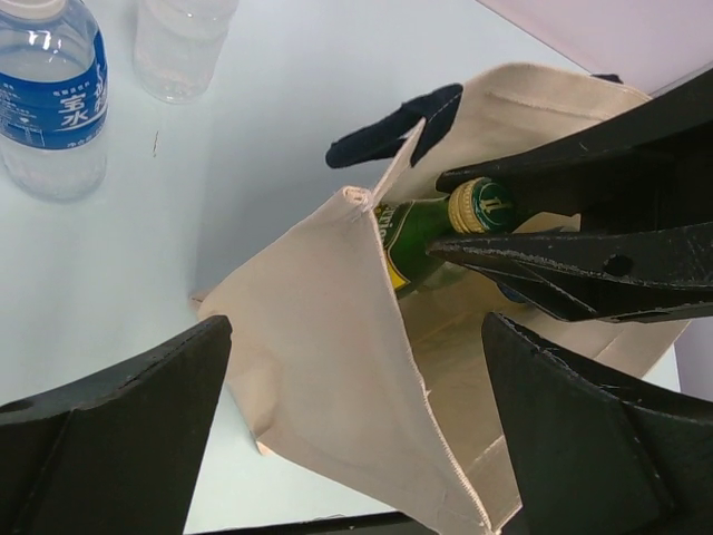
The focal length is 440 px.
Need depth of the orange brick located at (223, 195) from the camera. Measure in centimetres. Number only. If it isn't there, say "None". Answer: None
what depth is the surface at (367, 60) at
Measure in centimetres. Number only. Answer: 52.1
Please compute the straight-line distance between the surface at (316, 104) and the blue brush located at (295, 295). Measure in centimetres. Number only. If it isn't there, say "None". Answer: None
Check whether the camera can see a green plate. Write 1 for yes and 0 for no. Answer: 0
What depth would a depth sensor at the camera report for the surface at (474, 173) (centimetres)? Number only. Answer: 19.7
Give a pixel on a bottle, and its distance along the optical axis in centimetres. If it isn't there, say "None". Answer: (429, 223), 20.9 cm
